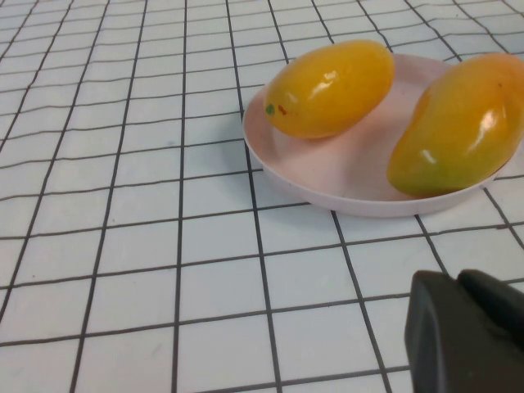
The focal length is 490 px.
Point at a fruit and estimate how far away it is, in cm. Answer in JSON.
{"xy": [324, 92], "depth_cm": 31.5}
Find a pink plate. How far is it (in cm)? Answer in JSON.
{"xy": [336, 173], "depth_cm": 33.3}
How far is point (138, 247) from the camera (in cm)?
30.3
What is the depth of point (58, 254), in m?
0.305
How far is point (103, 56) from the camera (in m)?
0.510
